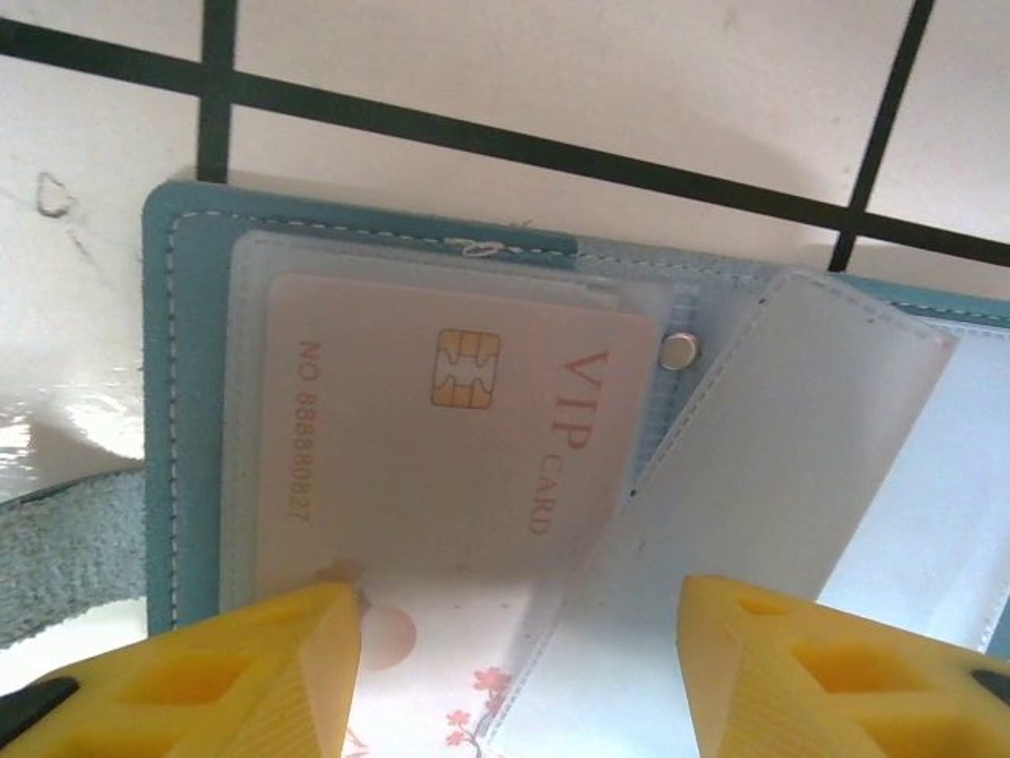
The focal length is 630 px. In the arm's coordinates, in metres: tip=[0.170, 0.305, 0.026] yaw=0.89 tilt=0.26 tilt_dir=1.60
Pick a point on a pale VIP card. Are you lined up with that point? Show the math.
Pale VIP card: pixel (447, 446)
Going straight down, the gripper lands at: (505, 578)
Gap right in the picture ≈ -0.009 m
Gap up in the picture ≈ 0.025 m
Picture right, in the arm's axes = (cos(yaw), sin(yaw)) = (cos(0.89), sin(0.89)) = (0.629, 0.777)
Picture up, in the arm's axes = (-sin(yaw), cos(yaw)) = (-0.777, 0.629)
Move = gap right · picture right + gap up · picture up = -0.009 · (0.629, 0.777) + 0.025 · (-0.777, 0.629) = (-0.025, 0.009) m
Target = tip + move = (0.170, 0.305) + (-0.025, 0.009) = (0.145, 0.314) m
Length of the move = √((-0.025)² + 0.009²) = 0.027 m
Lined up (within 0.02 m)? 0.027 ≥ 0.02, so no
